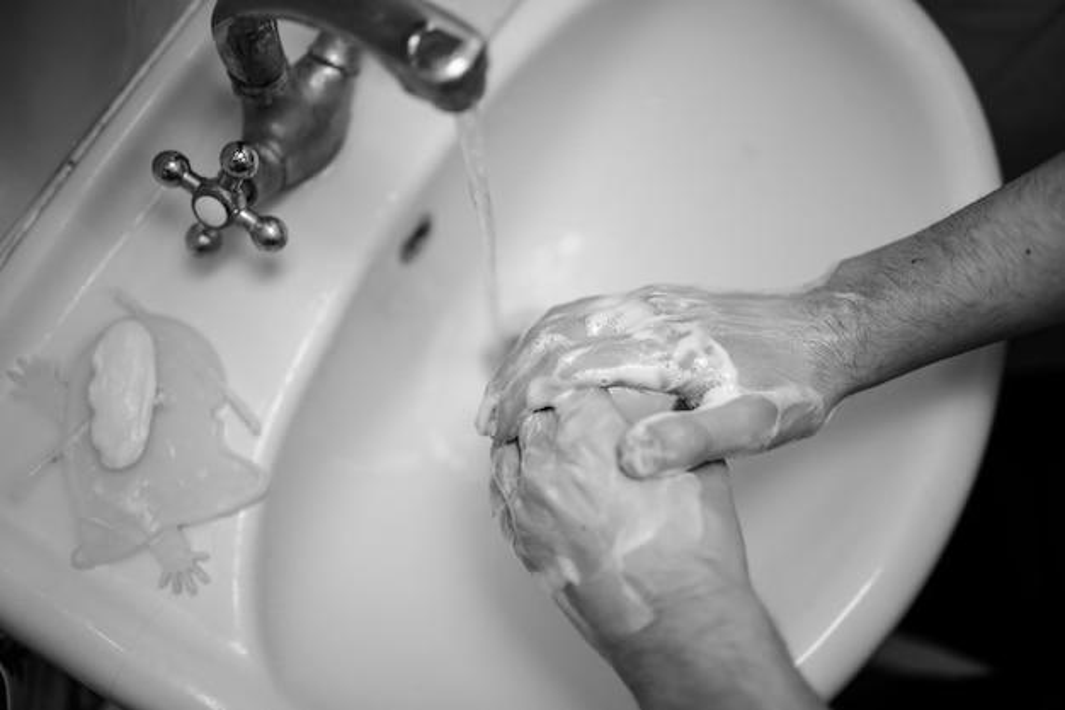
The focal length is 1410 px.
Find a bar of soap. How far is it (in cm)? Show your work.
Pixel: (121, 394)
Edges: (116, 469), (128, 319)
Apparent size = √((128 − 116)² + (469 − 319)²) = 150 px
True size ≈ 7.1 cm
Depth = focal length × true size / apparent size = 1410 × 7.1 / 150 = 66.7 cm
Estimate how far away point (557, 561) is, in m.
0.62
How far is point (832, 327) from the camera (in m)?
0.69
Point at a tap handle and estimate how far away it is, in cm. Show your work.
Pixel: (220, 198)
Edges: (164, 150), (281, 247)
Apparent size = √((281 − 164)² + (247 − 150)²) = 152 px
True size ≈ 7.1 cm
Depth = focal length × true size / apparent size = 1410 × 7.1 / 152 = 65.9 cm
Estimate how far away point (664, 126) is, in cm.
85.5
